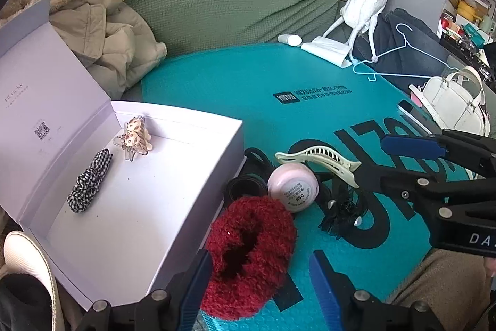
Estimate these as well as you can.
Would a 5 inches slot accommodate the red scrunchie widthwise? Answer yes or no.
yes
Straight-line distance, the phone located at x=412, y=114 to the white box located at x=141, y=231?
roughly 22.2 inches
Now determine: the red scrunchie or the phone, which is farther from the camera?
the phone
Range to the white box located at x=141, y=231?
roughly 7.9 inches
